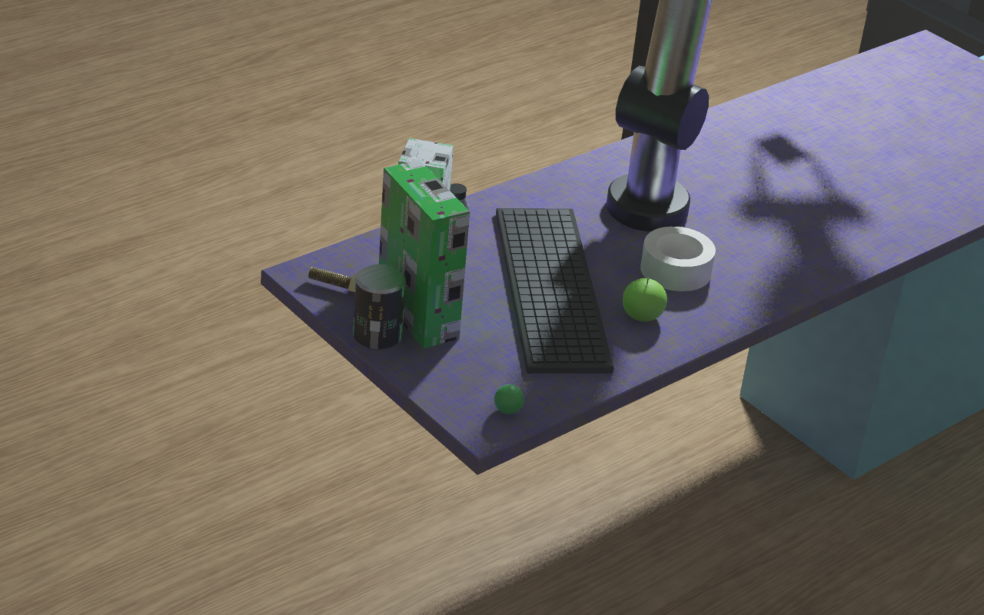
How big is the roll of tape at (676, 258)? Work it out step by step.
Physical span ≈ 11.2 cm
Edges: (643, 253), (712, 264)
Span in pixels = √((712 - 643)² + (264 - 253)²) = 70 px
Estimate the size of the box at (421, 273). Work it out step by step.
Physical span ≈ 26.0 cm
Edges: (418, 342), (427, 168)
Span in pixels = √((427 - 418)² + (342 - 168)²) = 174 px
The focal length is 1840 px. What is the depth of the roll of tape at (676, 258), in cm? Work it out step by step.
Depth = focal length × physical span / span in pixels = 1840 × 11.2 / 70 = 294.4 cm
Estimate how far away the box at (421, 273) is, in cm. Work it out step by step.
Depth = focal length × physical span / span in pixels = 1840 × 26.0 / 174 = 274.9 cm
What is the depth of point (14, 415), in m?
3.687
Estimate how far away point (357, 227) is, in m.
4.339
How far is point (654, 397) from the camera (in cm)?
389.8
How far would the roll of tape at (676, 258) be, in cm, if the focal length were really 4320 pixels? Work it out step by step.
Depth = focal length × physical span / span in pixels = 4320 × 11.2 / 70 = 691.2 cm
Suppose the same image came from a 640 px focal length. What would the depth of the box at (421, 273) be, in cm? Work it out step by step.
Depth = focal length × physical span / span in pixels = 640 × 26.0 / 174 = 95.6 cm
